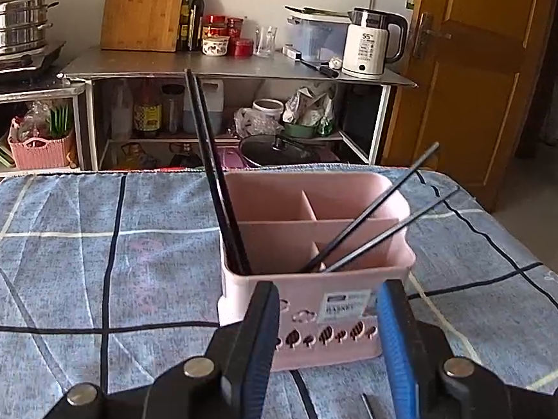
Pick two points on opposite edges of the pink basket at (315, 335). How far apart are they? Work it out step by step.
Physical span: about 16.7 cm
Edge pixels: (315, 365), (317, 172)
Span in pixels = sqrt((317 - 315)^2 + (365 - 172)^2) = 193 px
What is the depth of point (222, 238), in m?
0.268
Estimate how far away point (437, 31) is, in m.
1.413
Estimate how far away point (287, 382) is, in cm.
29.7
